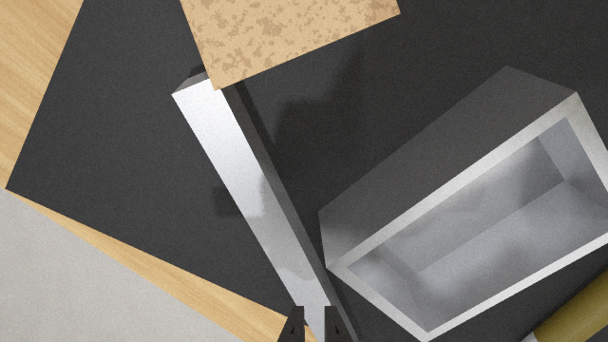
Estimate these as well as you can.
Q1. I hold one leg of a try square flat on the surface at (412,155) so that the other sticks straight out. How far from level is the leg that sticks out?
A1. 0 degrees.

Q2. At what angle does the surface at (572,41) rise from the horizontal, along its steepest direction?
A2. 0 degrees.

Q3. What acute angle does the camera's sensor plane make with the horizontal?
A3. 29 degrees.

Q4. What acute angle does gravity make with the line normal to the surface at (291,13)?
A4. 27 degrees.

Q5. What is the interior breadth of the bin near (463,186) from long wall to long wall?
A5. 6 centimeters.

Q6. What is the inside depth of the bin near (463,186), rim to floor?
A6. 3 centimeters.

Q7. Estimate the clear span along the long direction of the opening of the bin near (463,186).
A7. 8 centimeters.

